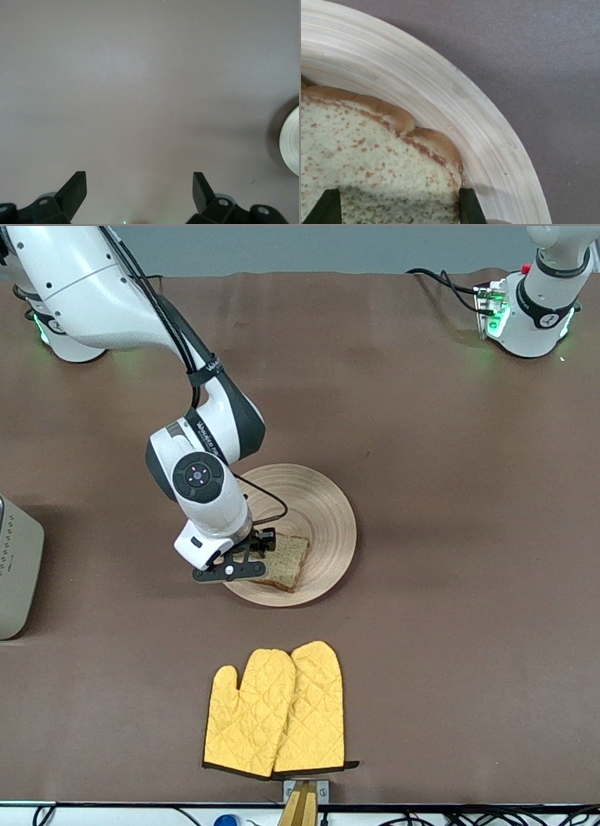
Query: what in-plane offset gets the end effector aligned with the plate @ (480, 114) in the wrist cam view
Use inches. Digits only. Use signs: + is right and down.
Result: +1.5, -2.0
